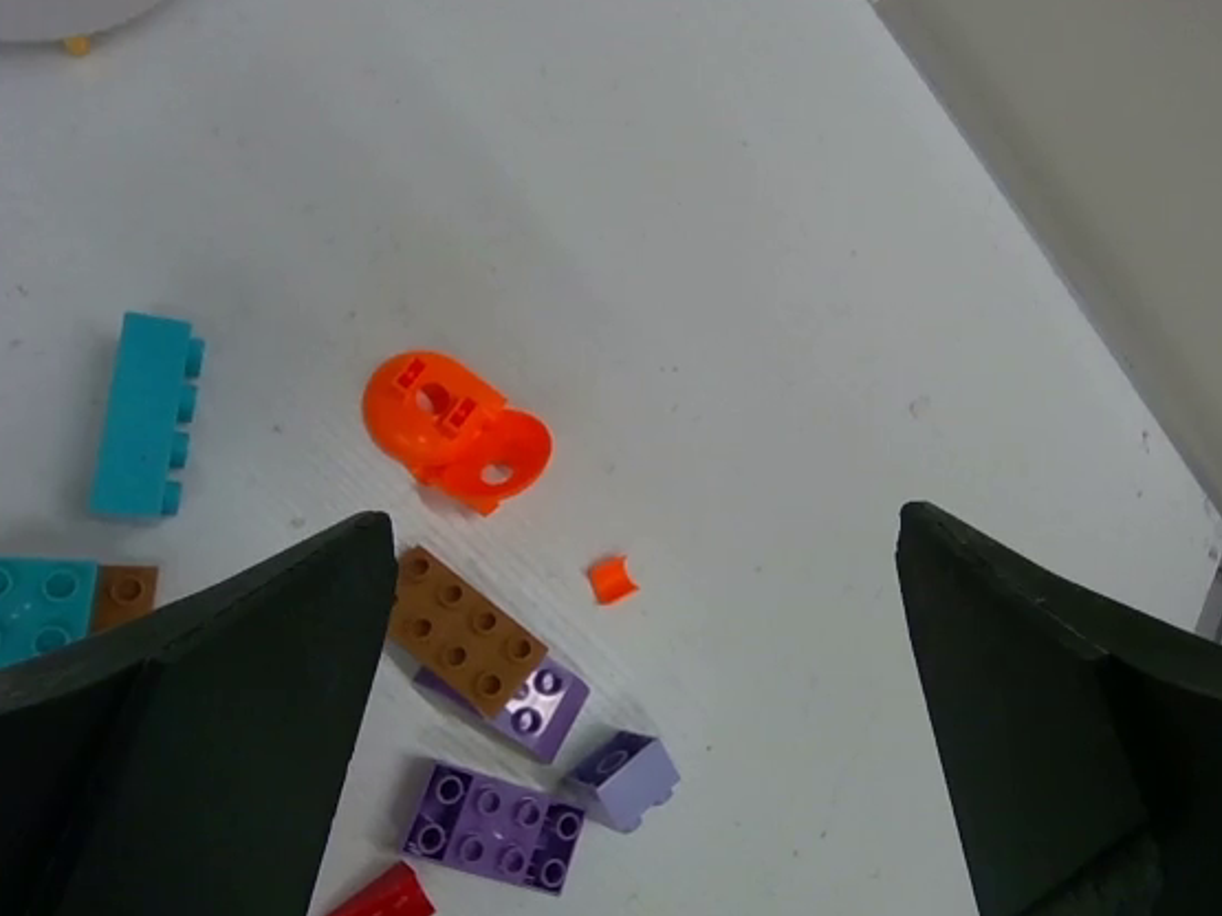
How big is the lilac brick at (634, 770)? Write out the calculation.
Physical size ≈ 3.7 cm
Opposite edges: (588, 812), (663, 746)
Size in the image = √((663 - 588)² + (812 - 746)²) = 100 px
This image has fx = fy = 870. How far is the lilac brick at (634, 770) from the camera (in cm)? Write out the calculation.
Distance = focal length × physical size / size in the image = 870 × 3.7 / 100 = 32.2 cm
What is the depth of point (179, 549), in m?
0.293
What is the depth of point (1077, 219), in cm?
58.2
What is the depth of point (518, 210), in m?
0.387
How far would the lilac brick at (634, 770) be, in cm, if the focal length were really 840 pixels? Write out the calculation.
Distance = focal length × physical size / size in the image = 840 × 3.7 / 100 = 31.1 cm
